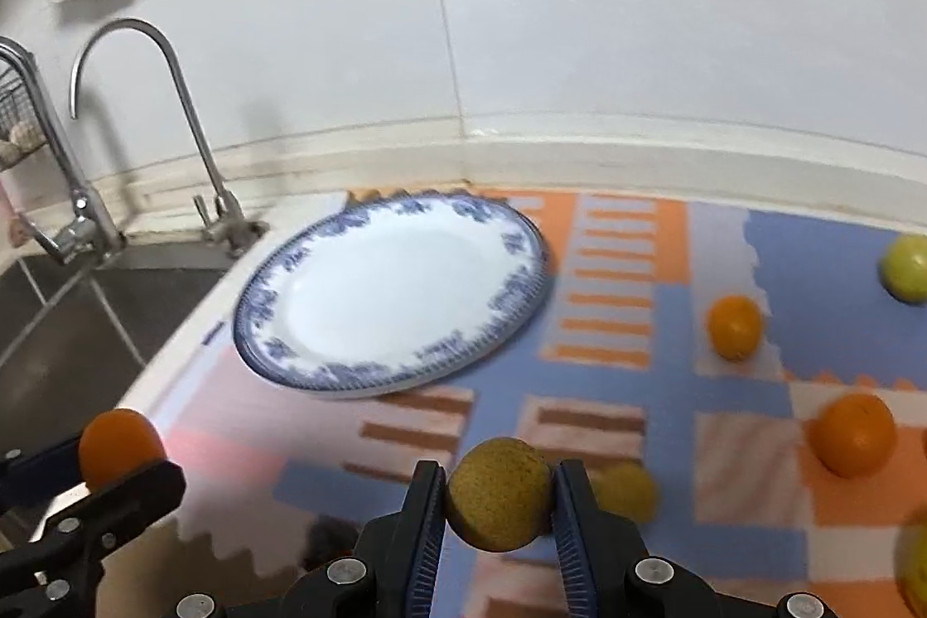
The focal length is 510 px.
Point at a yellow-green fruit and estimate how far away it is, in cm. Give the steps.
Location: (501, 494)
Edge pixels: (499, 437), (499, 552)
Size in the image = 552 - 437 = 115 px
True size ~ 2.6 cm
Depth = focal length * true size / size in the image = 510 * 2.6 / 115 = 11.5 cm
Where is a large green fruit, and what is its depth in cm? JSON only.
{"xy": [911, 270], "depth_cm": 25.2}
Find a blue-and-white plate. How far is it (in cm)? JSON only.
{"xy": [405, 288], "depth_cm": 33.5}
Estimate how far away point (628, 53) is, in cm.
34.3
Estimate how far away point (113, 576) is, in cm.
19.1
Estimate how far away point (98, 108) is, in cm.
48.1
